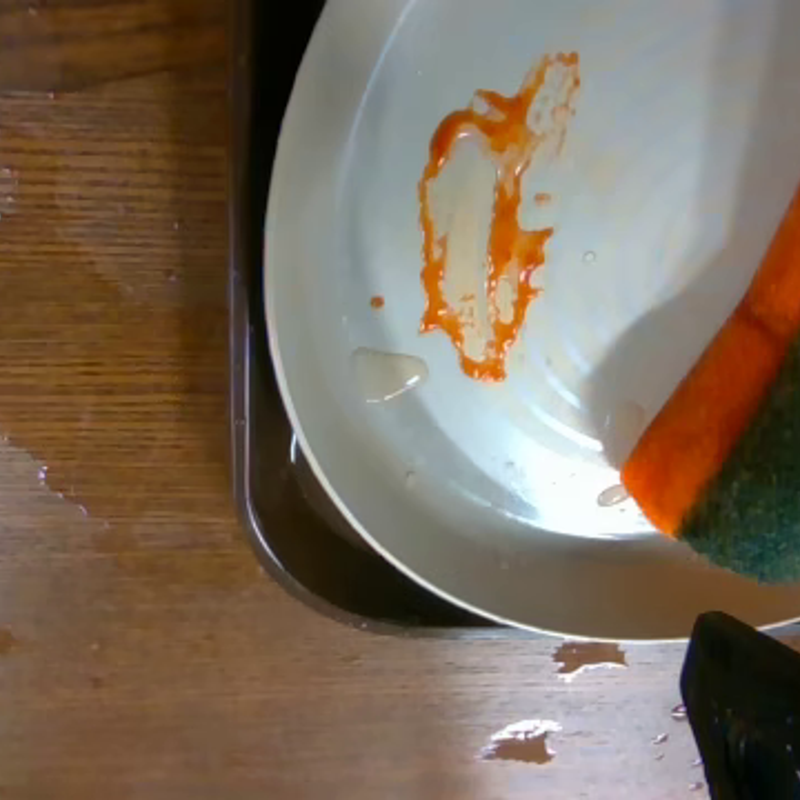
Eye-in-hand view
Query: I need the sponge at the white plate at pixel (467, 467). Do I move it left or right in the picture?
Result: Left
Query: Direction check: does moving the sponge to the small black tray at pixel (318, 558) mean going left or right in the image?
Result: Left
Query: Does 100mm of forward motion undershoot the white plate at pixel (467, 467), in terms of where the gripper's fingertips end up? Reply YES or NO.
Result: NO
